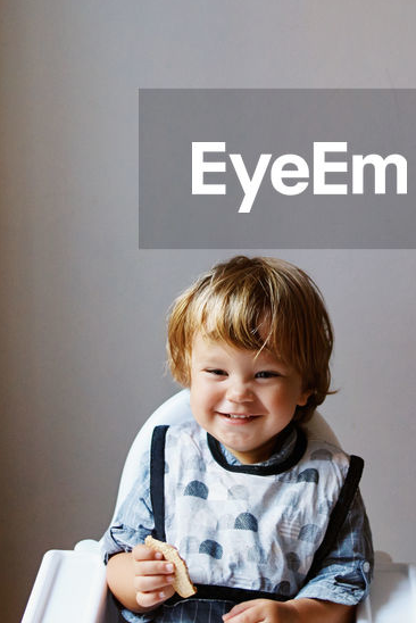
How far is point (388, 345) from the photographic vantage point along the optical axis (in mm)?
1753

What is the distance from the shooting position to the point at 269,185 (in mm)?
1717

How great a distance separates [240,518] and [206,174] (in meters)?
0.59

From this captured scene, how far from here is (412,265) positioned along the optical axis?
172 centimetres

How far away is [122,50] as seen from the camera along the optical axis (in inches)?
67.1

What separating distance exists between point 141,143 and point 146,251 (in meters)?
0.16

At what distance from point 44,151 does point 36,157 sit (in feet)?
0.05

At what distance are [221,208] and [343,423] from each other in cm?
37

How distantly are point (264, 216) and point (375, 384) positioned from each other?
297 millimetres

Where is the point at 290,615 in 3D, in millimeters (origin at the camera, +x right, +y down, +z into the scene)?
(82, 297, 1222)

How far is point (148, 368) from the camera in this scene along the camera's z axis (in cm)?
181

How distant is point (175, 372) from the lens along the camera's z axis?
1374mm

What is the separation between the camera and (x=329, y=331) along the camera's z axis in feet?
4.42

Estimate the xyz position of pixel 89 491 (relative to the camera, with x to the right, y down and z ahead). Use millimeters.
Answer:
(-179, 270, 1883)

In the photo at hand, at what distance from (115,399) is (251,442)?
564 mm

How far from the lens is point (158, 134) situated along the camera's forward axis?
173 centimetres

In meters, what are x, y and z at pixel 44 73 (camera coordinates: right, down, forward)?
(-0.24, -0.35, 1.73)

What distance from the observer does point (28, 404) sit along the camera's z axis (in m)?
1.86
